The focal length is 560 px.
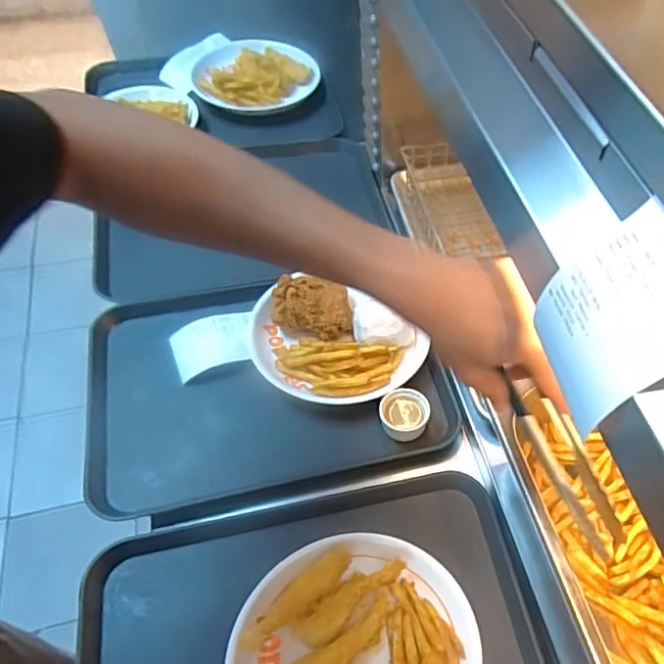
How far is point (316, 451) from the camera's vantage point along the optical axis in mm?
640

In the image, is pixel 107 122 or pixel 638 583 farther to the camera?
pixel 638 583

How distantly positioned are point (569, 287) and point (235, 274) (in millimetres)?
580

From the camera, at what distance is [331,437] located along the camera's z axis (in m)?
0.652

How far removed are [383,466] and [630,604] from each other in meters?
0.284

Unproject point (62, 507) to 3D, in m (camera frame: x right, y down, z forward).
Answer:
(-0.644, 0.444, 1.481)

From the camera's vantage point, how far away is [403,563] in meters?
0.516

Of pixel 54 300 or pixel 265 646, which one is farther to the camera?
pixel 54 300

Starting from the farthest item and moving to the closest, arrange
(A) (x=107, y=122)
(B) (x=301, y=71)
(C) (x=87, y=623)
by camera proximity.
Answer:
1. (B) (x=301, y=71)
2. (C) (x=87, y=623)
3. (A) (x=107, y=122)

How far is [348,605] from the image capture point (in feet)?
1.639

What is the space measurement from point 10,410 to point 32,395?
0.067 m

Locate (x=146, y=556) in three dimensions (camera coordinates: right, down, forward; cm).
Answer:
(-18.0, 22.7, 57.9)

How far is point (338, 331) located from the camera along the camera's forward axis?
715 mm

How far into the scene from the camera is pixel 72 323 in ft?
6.143

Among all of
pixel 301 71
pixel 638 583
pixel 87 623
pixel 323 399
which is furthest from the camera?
pixel 301 71

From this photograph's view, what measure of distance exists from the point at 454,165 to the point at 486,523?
1.757ft

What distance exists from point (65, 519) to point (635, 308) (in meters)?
1.511

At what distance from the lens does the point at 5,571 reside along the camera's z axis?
4.473 feet

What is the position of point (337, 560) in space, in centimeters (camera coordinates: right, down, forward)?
(0.6, 21.9, 52.1)

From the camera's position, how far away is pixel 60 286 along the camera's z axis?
1955 mm

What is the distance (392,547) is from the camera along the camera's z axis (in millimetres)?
532

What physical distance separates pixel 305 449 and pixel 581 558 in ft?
1.048

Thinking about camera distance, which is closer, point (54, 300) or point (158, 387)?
point (158, 387)
